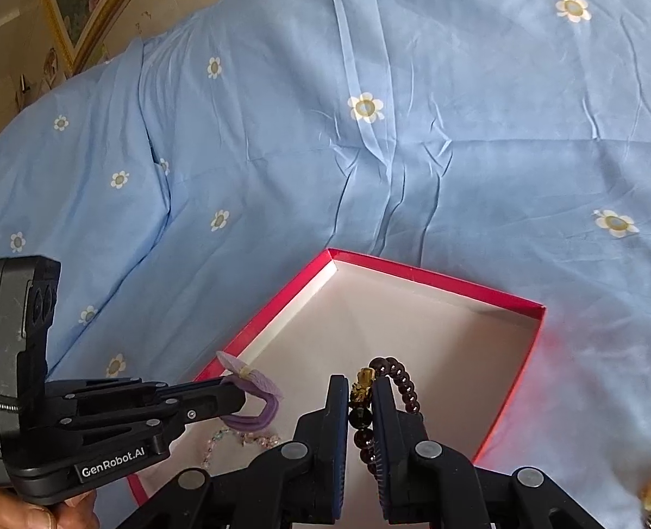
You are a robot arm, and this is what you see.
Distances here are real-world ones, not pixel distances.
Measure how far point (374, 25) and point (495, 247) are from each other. 34.8 cm.
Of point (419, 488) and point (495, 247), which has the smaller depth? Point (419, 488).
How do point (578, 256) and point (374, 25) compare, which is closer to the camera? Point (578, 256).
